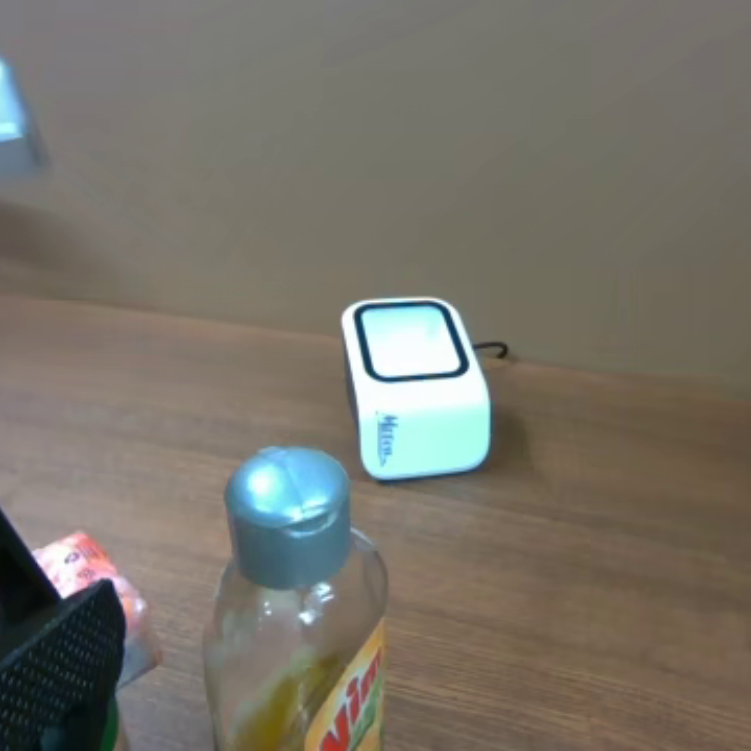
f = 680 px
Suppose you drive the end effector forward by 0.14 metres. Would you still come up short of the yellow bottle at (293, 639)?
No.

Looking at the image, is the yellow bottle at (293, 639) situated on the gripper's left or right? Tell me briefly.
Measured against the claw, the yellow bottle at (293, 639) lies left.

